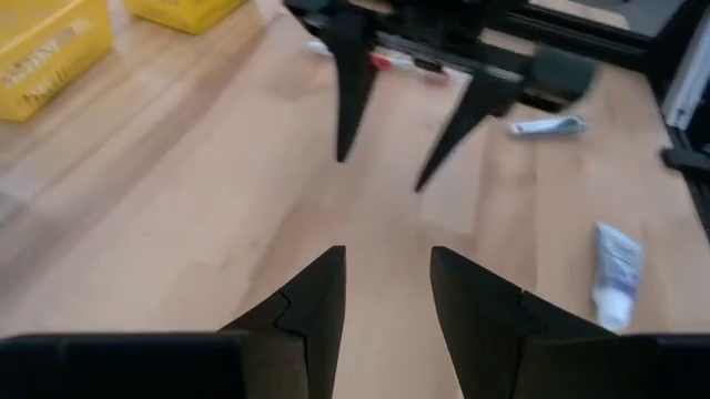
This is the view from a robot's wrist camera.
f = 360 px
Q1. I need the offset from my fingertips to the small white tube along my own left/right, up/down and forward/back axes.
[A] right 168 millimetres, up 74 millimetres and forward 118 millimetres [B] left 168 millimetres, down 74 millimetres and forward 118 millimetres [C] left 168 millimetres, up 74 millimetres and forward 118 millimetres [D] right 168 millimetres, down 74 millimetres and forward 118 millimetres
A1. [D] right 168 millimetres, down 74 millimetres and forward 118 millimetres

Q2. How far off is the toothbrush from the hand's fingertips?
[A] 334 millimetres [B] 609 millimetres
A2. [A] 334 millimetres

